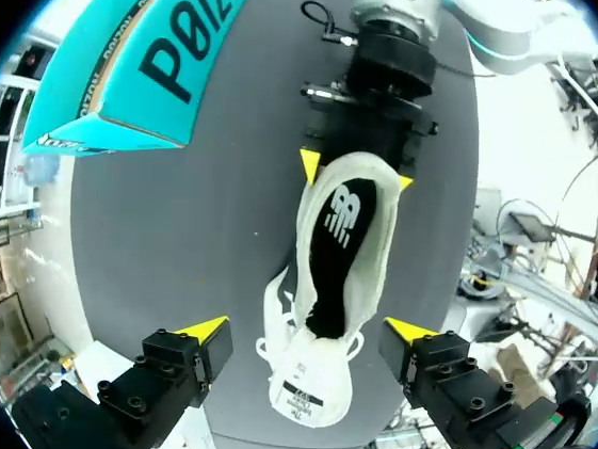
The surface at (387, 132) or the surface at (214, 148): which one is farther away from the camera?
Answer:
The surface at (214, 148).
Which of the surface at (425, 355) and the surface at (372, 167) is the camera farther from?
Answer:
The surface at (372, 167).
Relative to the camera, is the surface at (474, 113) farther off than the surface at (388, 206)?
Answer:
Yes.
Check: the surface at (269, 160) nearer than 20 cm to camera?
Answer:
No.
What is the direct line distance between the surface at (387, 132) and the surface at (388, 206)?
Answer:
9.2 cm.
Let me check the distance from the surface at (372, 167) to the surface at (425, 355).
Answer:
12.6 cm.
